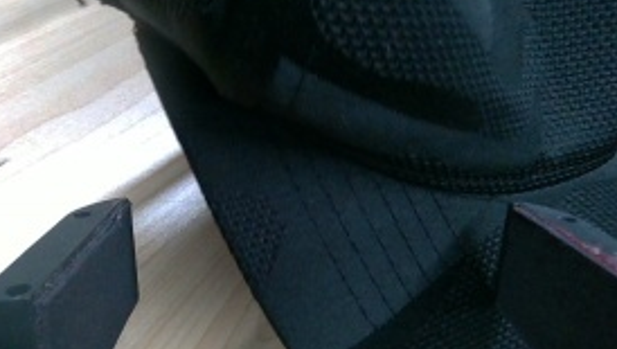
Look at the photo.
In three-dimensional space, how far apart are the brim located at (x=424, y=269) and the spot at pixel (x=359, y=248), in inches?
about 0.6 in
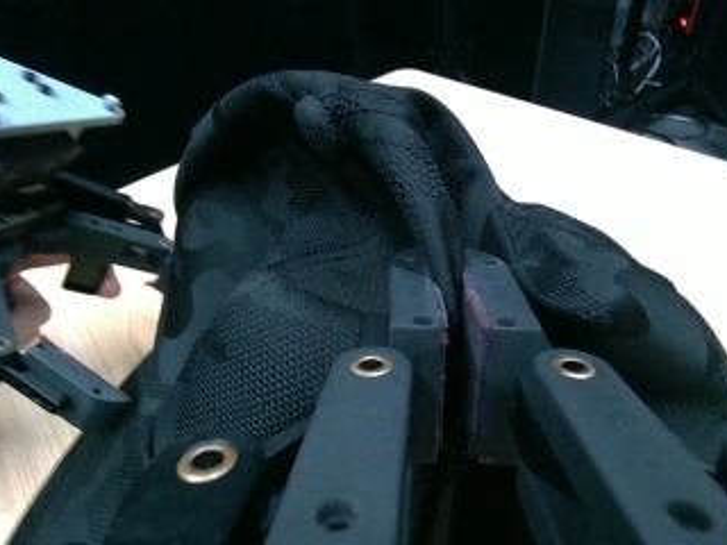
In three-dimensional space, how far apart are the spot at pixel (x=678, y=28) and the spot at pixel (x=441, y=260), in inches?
about 76.8 in
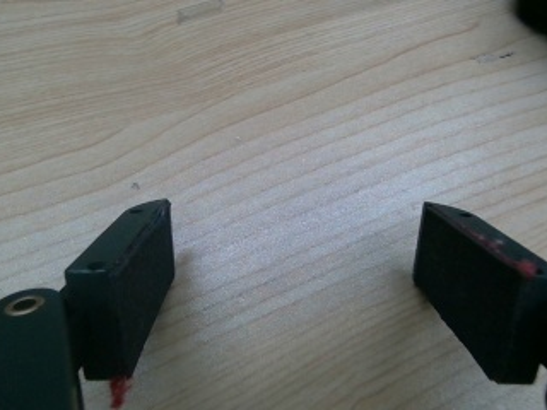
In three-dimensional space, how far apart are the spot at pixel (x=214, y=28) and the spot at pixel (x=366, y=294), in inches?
about 4.9 in
